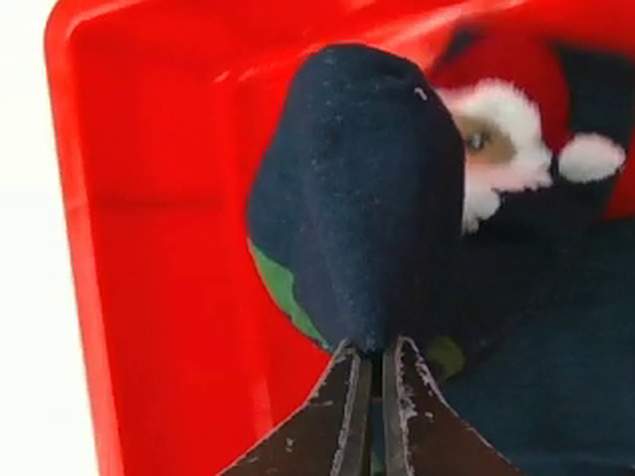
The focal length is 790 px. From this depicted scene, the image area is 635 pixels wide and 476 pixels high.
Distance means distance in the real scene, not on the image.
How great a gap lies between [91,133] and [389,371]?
19.1cm

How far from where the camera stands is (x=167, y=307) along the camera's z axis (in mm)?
301

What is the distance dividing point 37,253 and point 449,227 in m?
0.294

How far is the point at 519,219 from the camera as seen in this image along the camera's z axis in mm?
237

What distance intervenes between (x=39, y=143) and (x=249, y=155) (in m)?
0.128

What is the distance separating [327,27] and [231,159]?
0.232 ft

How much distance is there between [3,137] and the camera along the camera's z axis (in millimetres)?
411

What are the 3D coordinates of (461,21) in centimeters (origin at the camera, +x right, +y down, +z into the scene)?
(5.3, -7.9, 28.4)

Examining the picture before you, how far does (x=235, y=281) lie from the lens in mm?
329

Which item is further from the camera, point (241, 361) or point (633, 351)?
point (241, 361)

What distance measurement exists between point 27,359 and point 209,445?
14.2 cm

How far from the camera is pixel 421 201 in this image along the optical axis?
0.477 ft

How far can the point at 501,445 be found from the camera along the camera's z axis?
0.807 ft

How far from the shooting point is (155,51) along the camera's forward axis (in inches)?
11.84

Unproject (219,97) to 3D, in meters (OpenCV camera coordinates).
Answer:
(-0.040, -0.059, 0.333)

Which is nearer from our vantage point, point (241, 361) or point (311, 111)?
point (311, 111)

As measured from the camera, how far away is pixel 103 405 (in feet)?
0.912

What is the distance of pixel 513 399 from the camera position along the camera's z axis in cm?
24.4

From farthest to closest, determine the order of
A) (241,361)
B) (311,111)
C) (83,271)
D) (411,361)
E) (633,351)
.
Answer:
(241,361) > (83,271) > (633,351) > (311,111) > (411,361)

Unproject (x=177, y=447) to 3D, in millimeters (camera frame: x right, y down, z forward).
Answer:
(-52, 78, 297)

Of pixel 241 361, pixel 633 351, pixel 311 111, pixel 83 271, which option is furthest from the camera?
pixel 241 361

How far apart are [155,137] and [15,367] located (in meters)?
0.173

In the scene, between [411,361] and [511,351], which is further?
[511,351]
